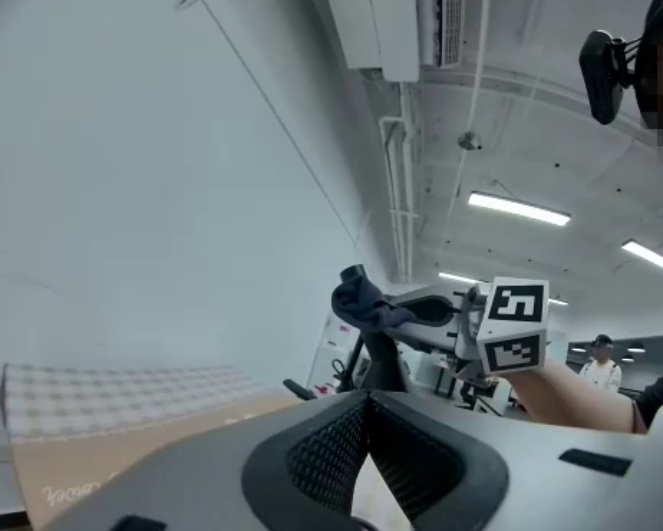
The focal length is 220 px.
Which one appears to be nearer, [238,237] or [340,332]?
[238,237]

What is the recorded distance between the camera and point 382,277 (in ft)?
15.314

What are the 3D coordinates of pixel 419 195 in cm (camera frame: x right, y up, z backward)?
(132.7, 109.7, -309.7)

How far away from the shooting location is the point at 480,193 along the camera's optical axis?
1955 mm

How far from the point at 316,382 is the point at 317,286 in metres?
1.093

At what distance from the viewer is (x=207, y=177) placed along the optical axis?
0.902 metres

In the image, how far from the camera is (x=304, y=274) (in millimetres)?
1827

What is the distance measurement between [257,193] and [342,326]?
5.501 feet

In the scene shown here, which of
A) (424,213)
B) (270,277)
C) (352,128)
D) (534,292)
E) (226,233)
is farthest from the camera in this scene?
(424,213)

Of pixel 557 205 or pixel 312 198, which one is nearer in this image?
pixel 312 198

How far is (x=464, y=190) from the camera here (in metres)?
3.010

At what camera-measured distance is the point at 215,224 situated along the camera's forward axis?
1.000 m

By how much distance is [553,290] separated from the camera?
3.555 metres

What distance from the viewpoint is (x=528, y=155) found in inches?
74.37

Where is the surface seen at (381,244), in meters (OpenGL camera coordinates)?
(0.920, 0.400, -3.992)

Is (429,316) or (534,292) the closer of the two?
(534,292)

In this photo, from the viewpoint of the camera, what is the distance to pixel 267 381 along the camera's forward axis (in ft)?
5.040

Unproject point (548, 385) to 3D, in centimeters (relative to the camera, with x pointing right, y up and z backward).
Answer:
(23.4, -13.0, -14.5)

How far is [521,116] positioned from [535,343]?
278.3 centimetres

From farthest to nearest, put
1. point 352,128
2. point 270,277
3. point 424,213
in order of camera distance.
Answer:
point 424,213
point 352,128
point 270,277

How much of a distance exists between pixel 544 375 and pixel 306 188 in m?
1.662

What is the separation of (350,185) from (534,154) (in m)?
2.325

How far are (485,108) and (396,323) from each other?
8.986 feet
